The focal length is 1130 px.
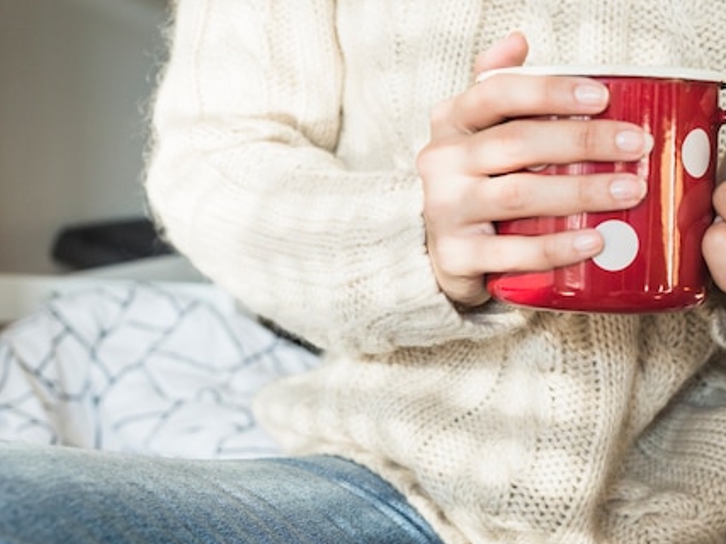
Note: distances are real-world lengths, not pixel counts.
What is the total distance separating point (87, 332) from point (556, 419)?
3.35 feet

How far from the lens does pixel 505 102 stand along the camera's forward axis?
0.45m

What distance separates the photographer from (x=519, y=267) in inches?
18.4

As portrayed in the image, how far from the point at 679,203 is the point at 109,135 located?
1.93m

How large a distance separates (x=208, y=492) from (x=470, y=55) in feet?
0.94

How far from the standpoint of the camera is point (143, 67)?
7.71 ft

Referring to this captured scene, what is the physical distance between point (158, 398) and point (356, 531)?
2.89 ft

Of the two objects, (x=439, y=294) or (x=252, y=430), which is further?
(x=252, y=430)

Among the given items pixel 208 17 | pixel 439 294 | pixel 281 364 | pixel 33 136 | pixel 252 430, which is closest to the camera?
pixel 439 294

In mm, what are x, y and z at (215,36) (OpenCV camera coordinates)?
(-91, -146, 703)

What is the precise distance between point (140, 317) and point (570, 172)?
1.16 metres

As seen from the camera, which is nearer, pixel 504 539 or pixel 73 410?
pixel 504 539

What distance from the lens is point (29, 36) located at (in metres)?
2.03

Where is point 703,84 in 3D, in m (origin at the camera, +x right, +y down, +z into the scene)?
(0.13, -0.07, 0.44)

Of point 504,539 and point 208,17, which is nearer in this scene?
point 504,539

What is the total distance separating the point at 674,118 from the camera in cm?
44

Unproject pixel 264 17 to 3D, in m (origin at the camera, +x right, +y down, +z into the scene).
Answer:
(-0.06, -0.16, 0.70)

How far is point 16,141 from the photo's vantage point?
2.02m

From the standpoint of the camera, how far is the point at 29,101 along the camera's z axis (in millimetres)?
2045

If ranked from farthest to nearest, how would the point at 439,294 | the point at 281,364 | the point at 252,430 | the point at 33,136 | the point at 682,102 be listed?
1. the point at 33,136
2. the point at 281,364
3. the point at 252,430
4. the point at 439,294
5. the point at 682,102

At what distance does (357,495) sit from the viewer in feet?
1.98

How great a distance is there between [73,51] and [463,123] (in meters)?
1.79

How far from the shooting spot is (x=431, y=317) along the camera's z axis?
0.56 metres
